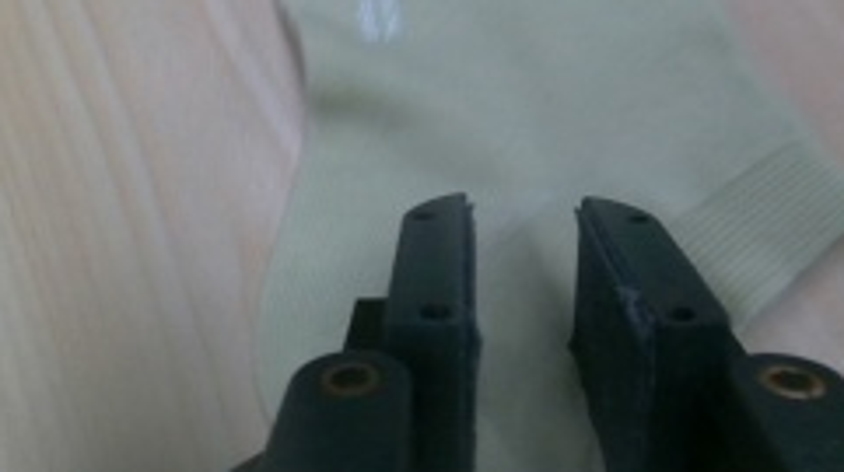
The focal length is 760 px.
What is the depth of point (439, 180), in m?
0.116
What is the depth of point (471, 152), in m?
0.117
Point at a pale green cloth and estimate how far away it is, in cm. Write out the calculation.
Location: (527, 71)
Edges: (307, 160), (807, 138)
Apparent size = sqrt((807 - 307)**2 + (160 - 138)**2) = 500 px
True size ~ 8.9 cm
Depth = focal length * true size / apparent size = 760 * 8.9 / 500 = 13.5 cm
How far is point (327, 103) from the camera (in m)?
0.134
